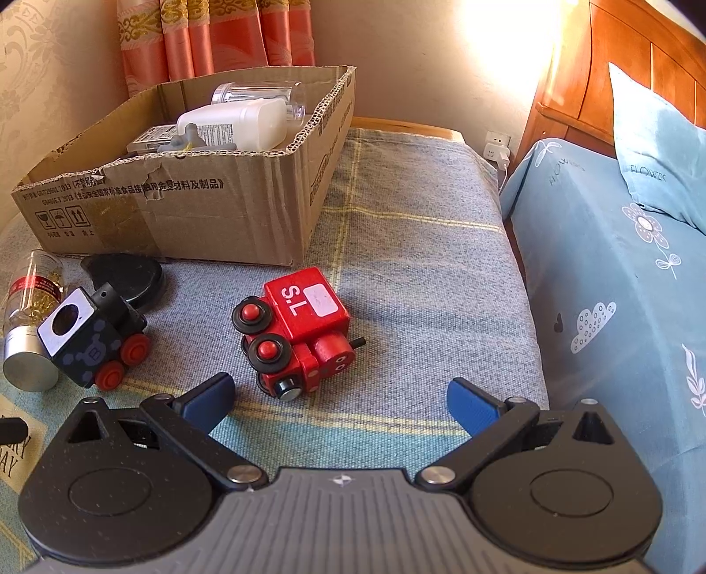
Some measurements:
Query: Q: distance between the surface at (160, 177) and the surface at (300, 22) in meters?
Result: About 0.83 metres
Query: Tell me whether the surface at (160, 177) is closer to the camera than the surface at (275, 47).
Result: Yes
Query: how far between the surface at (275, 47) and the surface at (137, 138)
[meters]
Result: About 0.46 metres
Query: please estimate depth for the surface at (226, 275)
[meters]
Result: About 0.19 metres
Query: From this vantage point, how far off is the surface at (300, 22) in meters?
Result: About 0.63 metres
